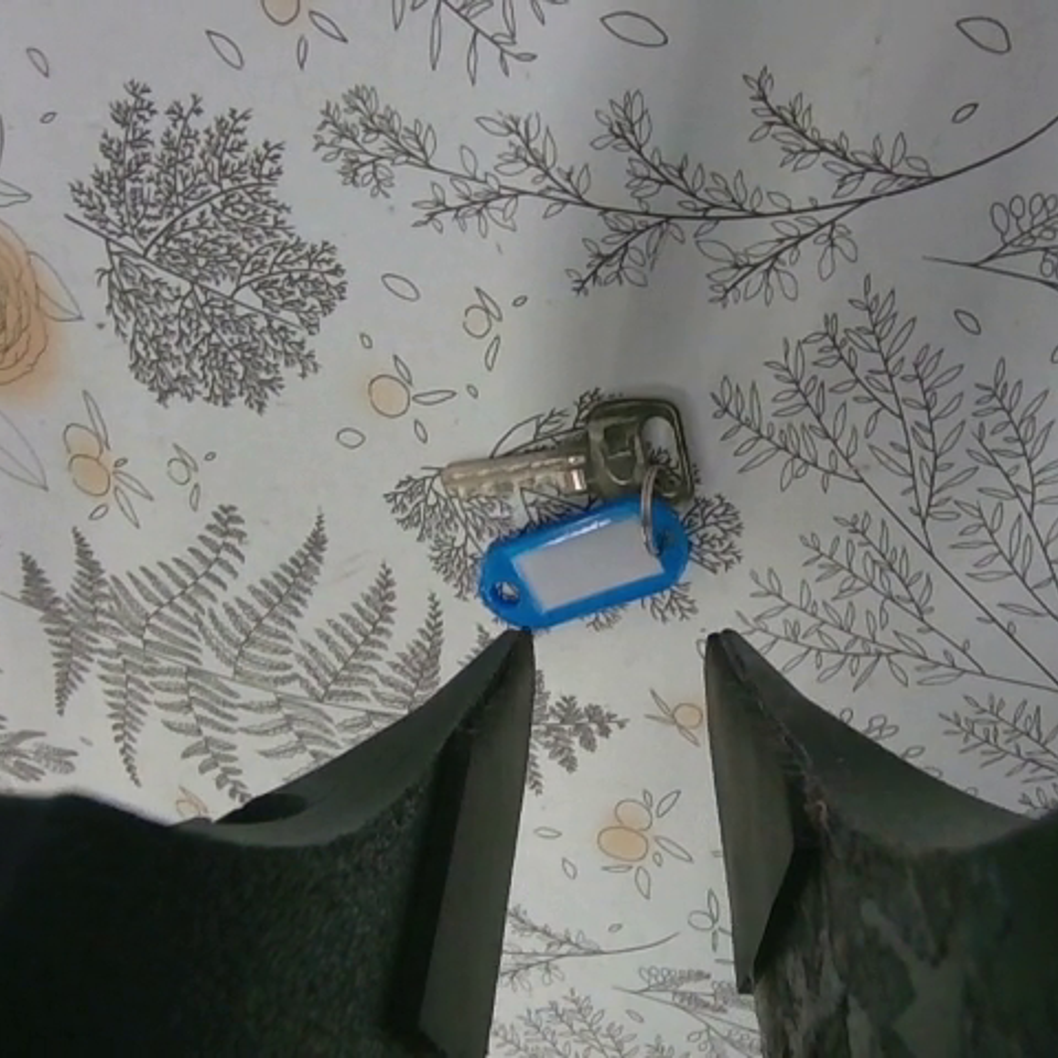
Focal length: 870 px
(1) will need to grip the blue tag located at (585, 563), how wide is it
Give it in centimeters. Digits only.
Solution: 2.1
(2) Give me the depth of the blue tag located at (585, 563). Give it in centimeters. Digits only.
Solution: 18.3
